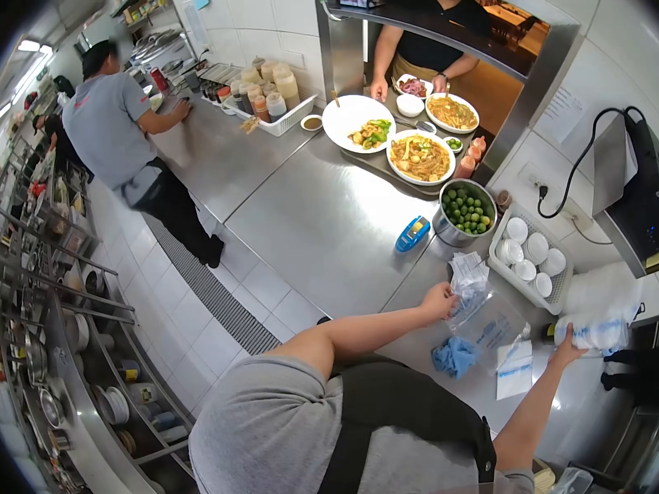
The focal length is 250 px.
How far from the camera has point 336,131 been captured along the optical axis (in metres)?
0.816

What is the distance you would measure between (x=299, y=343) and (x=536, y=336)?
0.726 m

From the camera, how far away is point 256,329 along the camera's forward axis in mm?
1526

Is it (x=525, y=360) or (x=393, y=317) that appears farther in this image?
(x=525, y=360)

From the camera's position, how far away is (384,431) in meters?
0.189

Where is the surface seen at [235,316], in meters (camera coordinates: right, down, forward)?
(-0.629, 0.460, 1.563)

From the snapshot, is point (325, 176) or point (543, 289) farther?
point (325, 176)

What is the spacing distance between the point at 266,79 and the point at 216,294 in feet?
4.522

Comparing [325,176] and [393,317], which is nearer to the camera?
[393,317]

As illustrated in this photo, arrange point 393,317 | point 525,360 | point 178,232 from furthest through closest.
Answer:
point 178,232
point 525,360
point 393,317

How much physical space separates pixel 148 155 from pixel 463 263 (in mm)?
1206

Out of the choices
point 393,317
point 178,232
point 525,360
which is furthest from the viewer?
point 178,232

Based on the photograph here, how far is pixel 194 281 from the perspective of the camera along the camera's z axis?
166.2cm

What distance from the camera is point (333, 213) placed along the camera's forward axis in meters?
0.795

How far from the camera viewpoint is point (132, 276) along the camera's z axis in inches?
67.91

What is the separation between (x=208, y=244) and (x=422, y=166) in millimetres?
1374

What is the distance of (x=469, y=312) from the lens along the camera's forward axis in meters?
0.546

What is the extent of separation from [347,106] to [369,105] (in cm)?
8.6

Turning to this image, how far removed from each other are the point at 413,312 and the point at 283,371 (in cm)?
33.0

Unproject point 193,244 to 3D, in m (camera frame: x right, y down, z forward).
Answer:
(-0.938, -0.021, 1.570)

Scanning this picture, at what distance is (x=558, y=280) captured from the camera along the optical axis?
22.09 inches

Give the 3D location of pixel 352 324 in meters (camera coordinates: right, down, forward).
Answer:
(0.040, 0.140, 0.443)

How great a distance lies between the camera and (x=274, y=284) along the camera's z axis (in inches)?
60.09
